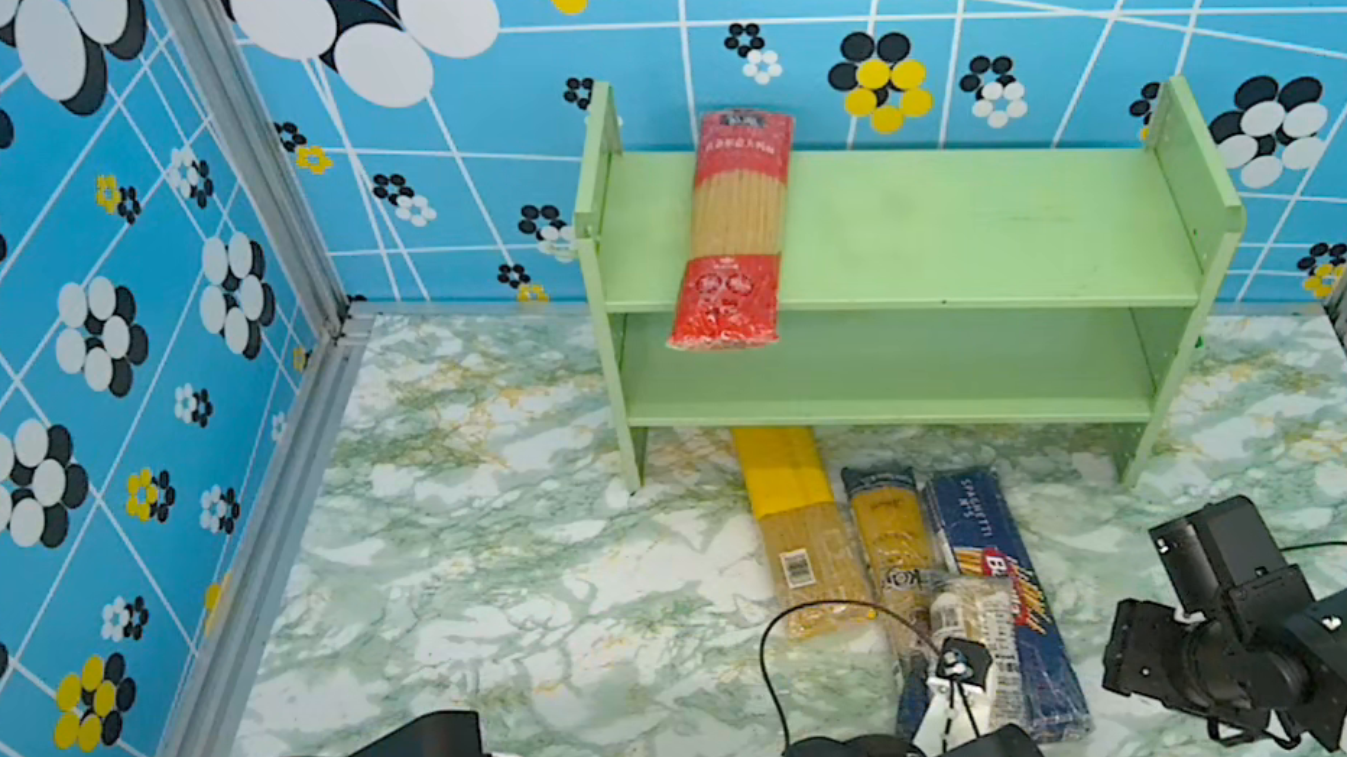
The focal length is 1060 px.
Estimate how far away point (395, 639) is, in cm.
97.2
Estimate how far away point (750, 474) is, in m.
1.054
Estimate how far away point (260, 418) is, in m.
1.142
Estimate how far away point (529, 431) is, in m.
1.121
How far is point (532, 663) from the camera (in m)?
0.954
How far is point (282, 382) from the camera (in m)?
1.178
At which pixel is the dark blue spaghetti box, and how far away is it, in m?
(973, 533), 0.993 m
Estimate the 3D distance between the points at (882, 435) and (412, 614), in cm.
49.5
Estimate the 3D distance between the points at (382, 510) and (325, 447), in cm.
11.8
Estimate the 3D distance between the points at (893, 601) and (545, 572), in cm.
33.0
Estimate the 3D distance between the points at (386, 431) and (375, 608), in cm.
21.2
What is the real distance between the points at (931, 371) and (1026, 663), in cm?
27.8
